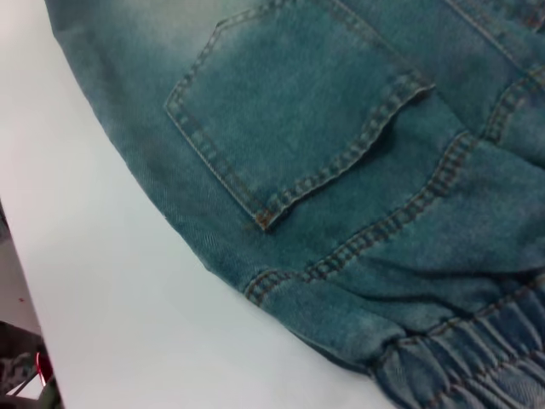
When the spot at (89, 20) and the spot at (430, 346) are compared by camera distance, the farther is the spot at (89, 20).
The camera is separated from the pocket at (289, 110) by 28 cm.
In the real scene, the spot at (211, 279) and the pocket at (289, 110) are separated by 10 cm, point to point.
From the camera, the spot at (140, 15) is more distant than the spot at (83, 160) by 5 cm.
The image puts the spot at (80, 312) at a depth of 27 cm.
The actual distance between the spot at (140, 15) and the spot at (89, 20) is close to 4 cm.
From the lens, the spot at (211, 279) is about 25 cm away.
